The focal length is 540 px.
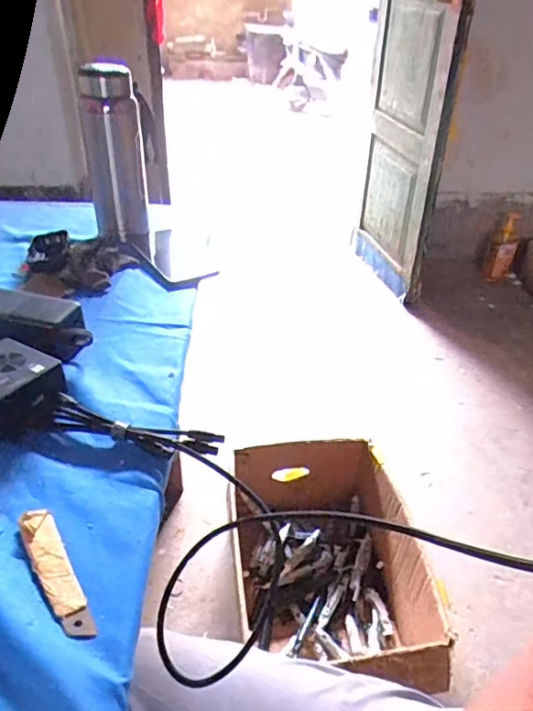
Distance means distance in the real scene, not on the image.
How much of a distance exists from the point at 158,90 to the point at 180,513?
114.7cm

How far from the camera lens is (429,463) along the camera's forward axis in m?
1.27

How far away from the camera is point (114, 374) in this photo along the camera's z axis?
21.37 inches

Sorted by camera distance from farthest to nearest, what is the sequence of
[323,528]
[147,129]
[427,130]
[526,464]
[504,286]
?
[504,286]
[427,130]
[526,464]
[323,528]
[147,129]

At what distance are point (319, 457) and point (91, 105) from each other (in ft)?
2.42

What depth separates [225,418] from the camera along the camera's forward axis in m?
2.26

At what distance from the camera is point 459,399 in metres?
1.44

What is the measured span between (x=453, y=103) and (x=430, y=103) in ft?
0.21

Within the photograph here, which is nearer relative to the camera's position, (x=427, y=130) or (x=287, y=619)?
(x=287, y=619)

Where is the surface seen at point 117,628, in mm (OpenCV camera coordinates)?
(-93, 171, 339)

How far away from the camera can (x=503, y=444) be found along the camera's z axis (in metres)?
1.33

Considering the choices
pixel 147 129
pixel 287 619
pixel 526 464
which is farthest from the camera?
pixel 526 464

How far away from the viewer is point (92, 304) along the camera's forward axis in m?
0.65

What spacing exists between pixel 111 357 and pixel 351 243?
1.65 meters

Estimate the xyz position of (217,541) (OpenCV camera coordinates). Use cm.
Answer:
(-9.5, 36.1, 105.2)

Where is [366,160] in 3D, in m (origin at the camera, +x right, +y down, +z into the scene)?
(0.352, -0.683, 1.897)

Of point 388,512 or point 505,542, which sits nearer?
point 388,512

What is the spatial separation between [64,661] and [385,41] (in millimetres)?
2009

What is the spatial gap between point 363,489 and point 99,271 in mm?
687

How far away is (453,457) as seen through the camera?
1.29 m

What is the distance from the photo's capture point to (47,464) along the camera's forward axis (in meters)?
0.44

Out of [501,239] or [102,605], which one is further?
[501,239]

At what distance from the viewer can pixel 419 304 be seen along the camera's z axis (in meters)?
1.76
